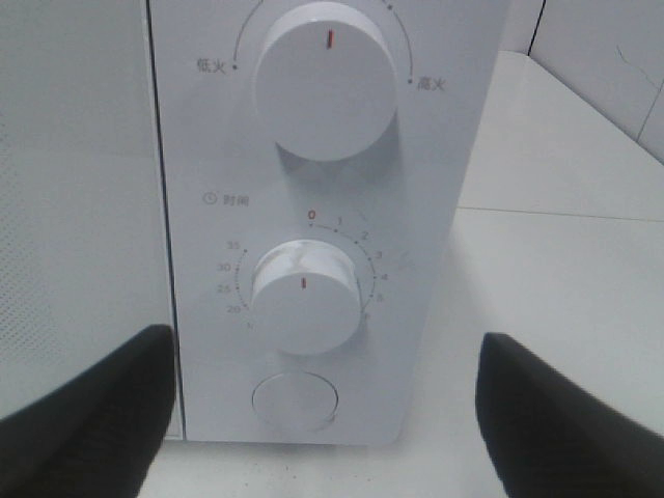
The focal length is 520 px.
The TCP reaches the button after a tool-frame translation of 1.3 cm left, 6.6 cm down and 6.9 cm forward.
